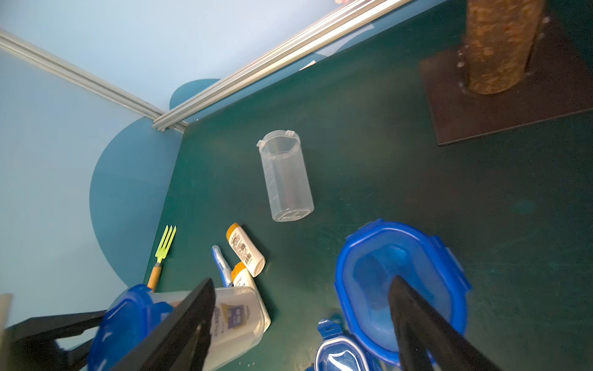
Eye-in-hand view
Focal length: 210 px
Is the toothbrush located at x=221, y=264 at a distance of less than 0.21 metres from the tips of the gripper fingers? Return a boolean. False
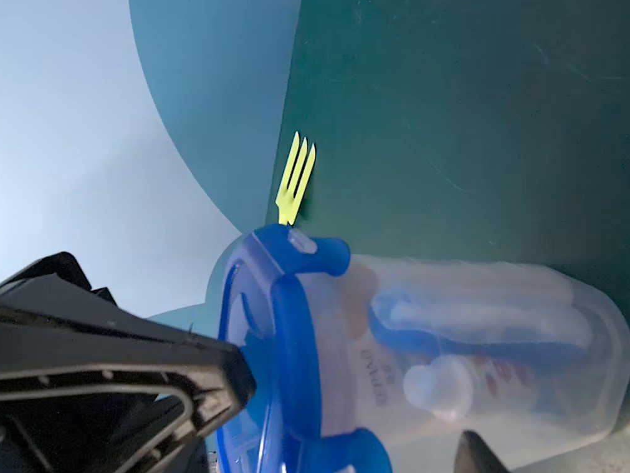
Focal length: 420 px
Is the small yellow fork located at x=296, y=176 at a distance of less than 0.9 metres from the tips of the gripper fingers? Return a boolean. True
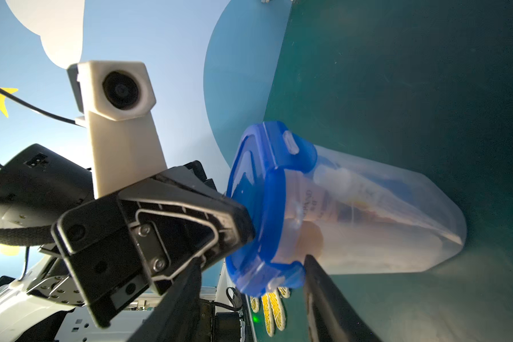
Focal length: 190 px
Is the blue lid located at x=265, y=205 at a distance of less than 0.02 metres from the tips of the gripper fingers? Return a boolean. False
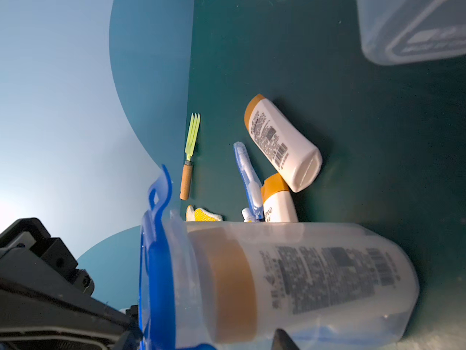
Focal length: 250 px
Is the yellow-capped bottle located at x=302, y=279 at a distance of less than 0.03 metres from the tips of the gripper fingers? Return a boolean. False
